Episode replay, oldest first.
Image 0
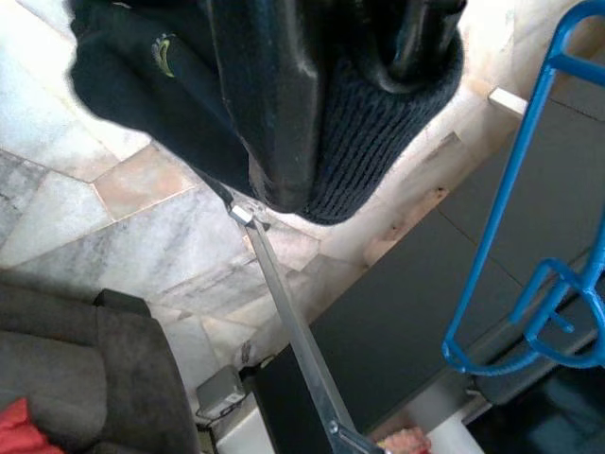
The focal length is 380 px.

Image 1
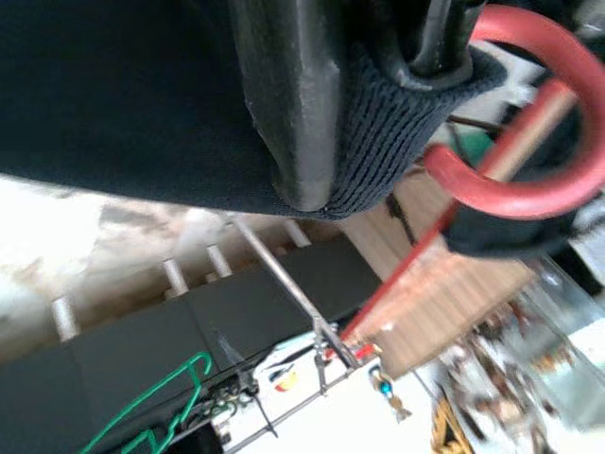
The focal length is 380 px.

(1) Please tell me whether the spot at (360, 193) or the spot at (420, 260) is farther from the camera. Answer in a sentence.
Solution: Between the spot at (360, 193) and the spot at (420, 260), the one lying at greater depth is the spot at (420, 260).
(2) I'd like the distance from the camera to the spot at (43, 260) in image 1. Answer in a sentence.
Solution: The z-distance from the camera to the spot at (43, 260) in image 1 is 1118 millimeters.
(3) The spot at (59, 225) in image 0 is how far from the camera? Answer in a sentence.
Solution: The range from the camera to the spot at (59, 225) in image 0 is 813 millimeters.
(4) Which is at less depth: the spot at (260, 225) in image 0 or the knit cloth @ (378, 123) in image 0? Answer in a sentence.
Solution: Between the spot at (260, 225) in image 0 and the knit cloth @ (378, 123) in image 0, the one that comes first in depth is the knit cloth @ (378, 123) in image 0.
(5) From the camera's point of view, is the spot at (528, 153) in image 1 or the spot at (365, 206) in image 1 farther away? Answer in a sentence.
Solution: Of the two, the spot at (365, 206) in image 1 and the spot at (528, 153) in image 1, the farther is the spot at (528, 153) in image 1.
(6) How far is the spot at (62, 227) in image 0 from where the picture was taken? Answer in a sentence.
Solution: The distance between the lens and the spot at (62, 227) in image 0 is 818 millimeters.
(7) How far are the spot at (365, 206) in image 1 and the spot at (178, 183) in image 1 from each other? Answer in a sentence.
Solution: The real-world distance between the spot at (365, 206) in image 1 and the spot at (178, 183) in image 1 is approximately 49 millimeters.
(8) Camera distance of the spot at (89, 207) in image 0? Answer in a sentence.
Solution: The range from the camera to the spot at (89, 207) in image 0 is 816 millimeters.
